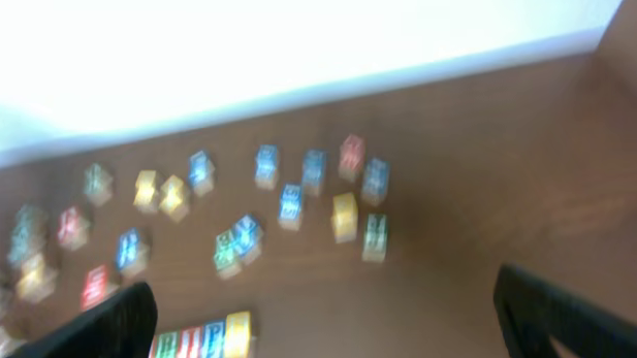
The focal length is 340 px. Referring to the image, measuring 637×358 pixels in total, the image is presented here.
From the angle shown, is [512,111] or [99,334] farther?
[512,111]

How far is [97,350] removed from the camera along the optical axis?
0.070 meters

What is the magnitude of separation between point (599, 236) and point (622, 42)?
1.339 feet

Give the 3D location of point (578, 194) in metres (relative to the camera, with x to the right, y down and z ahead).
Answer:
(0.368, 0.022, 0.473)

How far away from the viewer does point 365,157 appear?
553 mm

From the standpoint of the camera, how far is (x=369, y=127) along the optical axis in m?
0.588

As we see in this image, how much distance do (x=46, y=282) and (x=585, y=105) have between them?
2.969 feet

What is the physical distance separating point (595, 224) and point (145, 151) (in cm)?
73.3

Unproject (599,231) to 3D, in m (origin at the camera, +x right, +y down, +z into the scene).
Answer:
(0.371, 0.070, 0.442)

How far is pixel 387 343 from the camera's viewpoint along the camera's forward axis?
40.5 centimetres

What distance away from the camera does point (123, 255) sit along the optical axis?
51.5 cm

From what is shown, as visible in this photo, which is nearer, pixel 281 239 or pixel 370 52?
pixel 281 239

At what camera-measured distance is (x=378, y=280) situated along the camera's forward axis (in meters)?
0.446

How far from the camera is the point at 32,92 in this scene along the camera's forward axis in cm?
57.1

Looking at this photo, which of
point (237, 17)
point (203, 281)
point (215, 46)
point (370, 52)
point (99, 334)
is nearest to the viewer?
point (99, 334)

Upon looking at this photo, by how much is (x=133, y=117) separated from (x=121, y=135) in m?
0.051

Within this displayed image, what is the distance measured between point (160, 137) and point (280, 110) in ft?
0.782

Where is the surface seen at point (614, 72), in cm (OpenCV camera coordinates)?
(51.4, -18.4, 58.2)

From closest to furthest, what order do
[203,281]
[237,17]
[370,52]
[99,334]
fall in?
[99,334], [203,281], [237,17], [370,52]

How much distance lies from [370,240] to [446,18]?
399 millimetres

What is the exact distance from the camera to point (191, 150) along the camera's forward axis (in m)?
0.614

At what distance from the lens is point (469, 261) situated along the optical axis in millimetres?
443

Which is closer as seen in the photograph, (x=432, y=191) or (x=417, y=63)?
(x=432, y=191)
